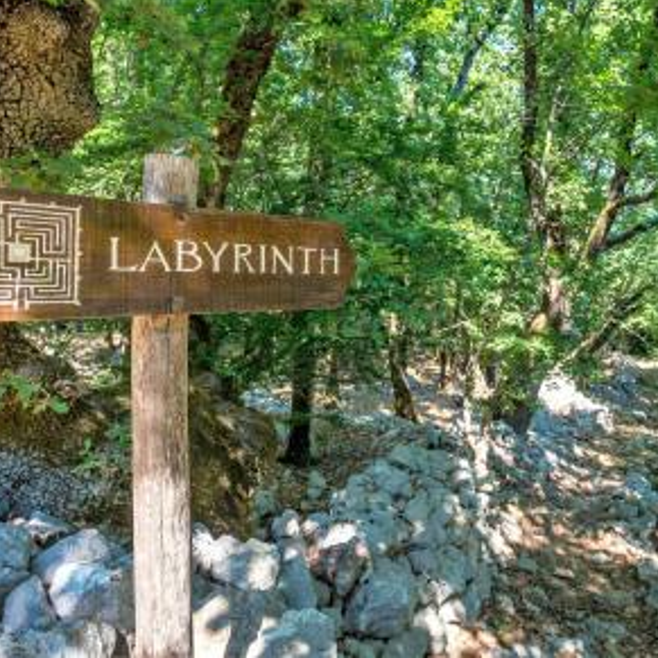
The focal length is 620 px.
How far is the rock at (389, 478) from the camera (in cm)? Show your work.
Endpoints: (369, 468), (408, 488)
True span ≈ 34.4 cm
Span in the image = √((408 - 369)² + (488 - 468)²) = 44 px
Depth = focal length · true span / span in the image = 620 · 34.4 / 44 = 484.7 cm
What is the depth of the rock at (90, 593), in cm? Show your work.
Endpoints: (48, 595), (132, 595)
True span ≈ 29.4 cm
Span in the image = 132 - 48 = 84 px
Depth = focal length · true span / span in the image = 620 · 29.4 / 84 = 217.0 cm
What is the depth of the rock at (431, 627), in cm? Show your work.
Endpoints: (429, 606), (429, 653)
True span ≈ 28.6 cm
Span in the image = 653 - 606 = 47 px
Depth = focal length · true span / span in the image = 620 · 28.6 / 47 = 377.3 cm
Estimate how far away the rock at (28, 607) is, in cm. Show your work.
Endpoints: (1, 620), (49, 602)
True span ≈ 17.5 cm
Span in the image = √((49 - 1)² + (620 - 602)²) = 51 px
Depth = focal length · true span / span in the image = 620 · 17.5 / 51 = 212.7 cm
